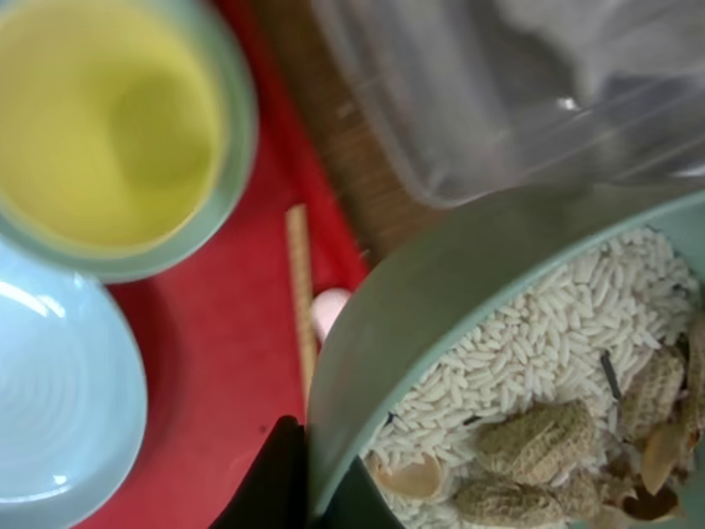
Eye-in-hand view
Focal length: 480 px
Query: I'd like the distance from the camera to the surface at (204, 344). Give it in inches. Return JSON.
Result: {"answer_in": 9.3}
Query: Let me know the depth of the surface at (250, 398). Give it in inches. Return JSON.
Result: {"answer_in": 9.8}
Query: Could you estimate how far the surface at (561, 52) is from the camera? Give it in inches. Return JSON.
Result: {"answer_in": 9.0}
